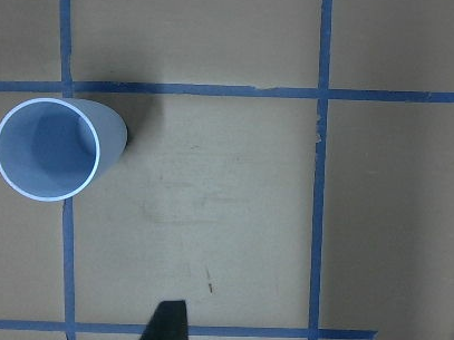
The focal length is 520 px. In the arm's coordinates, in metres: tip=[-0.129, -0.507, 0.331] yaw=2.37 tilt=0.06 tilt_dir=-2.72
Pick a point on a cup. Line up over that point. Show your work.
Cup: at (56, 143)
Spot straight below the gripper: (309, 166)
Offset right in the image ≈ -0.228 m
Offset up in the image ≈ 0.031 m
Image right, in the arm's axes = (cos(yaw), sin(yaw)) = (cos(2.37), sin(2.37)) = (-0.717, 0.697)
Image up, in the arm's axes = (-sin(yaw), cos(yaw)) = (-0.697, -0.717)
Move = offset right × image right + offset up × image up = -0.228 × (-0.717, 0.697) + 0.031 × (-0.697, -0.717) = (0.142, -0.181) m
Goal = tip + move = (-0.129, -0.507) + (0.142, -0.181) = (0.013, -0.688) m
Length of the move = √(0.142² + (-0.181)²) = 0.230 m
Lined up already (within 0.02 m)? 0.230 ≥ 0.02, so no
